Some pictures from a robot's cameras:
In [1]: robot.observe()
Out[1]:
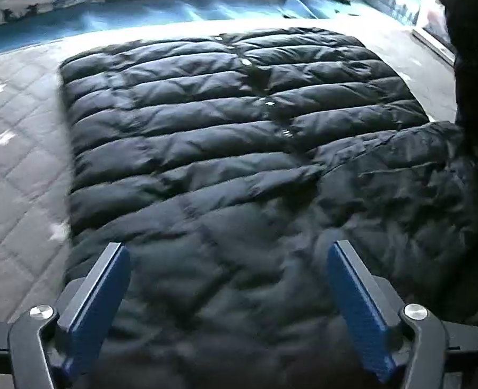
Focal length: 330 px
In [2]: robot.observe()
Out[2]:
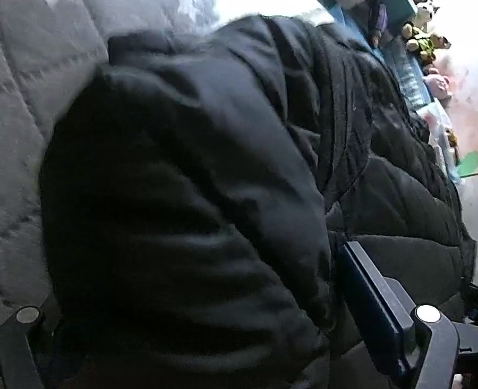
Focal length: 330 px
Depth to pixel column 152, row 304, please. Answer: Approx. 7.1 cm.
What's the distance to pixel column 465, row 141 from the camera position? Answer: Approx. 192.4 cm.
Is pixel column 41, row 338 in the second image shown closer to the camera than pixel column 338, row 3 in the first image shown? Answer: Yep.
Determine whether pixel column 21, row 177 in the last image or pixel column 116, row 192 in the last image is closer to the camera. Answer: Pixel column 116, row 192 in the last image.
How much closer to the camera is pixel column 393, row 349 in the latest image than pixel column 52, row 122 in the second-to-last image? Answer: 28.6 cm.
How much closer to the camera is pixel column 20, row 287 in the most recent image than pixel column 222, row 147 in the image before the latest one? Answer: 18.8 cm.
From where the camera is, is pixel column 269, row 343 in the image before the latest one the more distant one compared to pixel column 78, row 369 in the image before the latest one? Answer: Yep.
